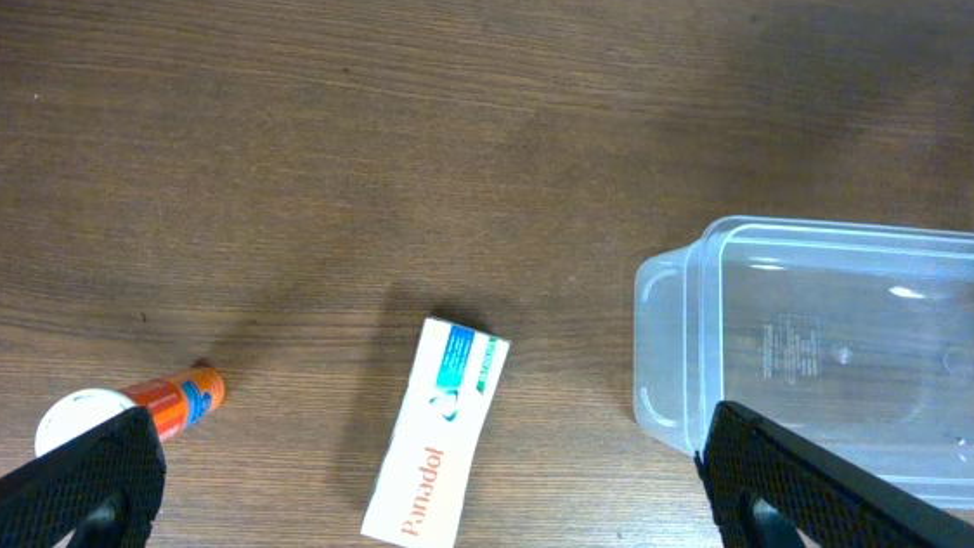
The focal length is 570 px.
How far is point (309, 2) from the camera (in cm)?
37.0
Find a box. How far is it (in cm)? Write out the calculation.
Position in the image: (411, 519)
Edges: (396, 425), (474, 449)
Size in the image = sqrt((474 - 396)**2 + (449 - 425)**2) = 82 px
Real size ~ 4.5 cm
Distance = focal length * real size / size in the image = 570 * 4.5 / 82 = 31.3 cm
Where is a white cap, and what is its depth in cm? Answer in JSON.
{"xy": [92, 406], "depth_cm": 19.1}
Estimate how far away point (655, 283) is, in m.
0.341
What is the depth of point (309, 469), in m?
0.325
